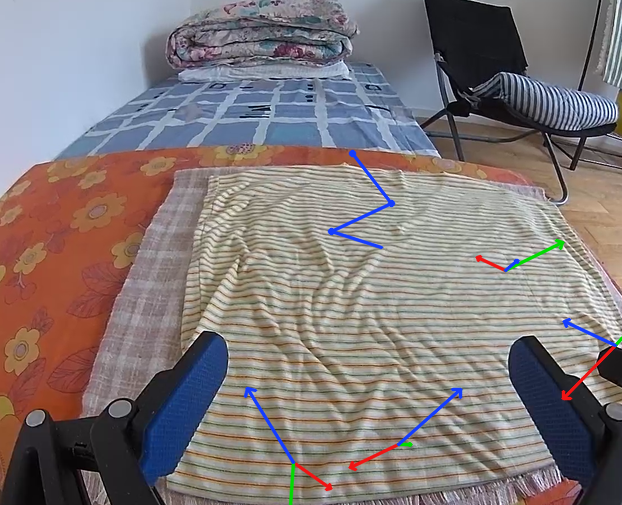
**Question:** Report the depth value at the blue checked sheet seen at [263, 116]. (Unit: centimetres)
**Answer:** 85.0

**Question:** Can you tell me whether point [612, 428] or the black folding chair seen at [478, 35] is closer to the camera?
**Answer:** point [612, 428]

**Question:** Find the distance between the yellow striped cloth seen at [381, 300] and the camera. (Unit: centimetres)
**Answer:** 34.2

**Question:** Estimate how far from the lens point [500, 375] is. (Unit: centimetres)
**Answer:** 27.0

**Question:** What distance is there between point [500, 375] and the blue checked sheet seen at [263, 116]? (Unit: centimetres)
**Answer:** 80.5

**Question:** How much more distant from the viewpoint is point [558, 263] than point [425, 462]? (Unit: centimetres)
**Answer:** 17.1

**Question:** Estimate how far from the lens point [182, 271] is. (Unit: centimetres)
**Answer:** 37.0

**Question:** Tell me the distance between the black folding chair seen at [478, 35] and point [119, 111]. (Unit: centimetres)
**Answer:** 156.6

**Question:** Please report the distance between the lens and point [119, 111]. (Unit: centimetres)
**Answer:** 97.7

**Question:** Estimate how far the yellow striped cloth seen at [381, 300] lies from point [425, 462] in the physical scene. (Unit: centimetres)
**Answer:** 16.8

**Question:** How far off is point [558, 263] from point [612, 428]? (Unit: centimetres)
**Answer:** 43.8

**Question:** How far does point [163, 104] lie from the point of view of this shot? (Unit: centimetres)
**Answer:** 96.1

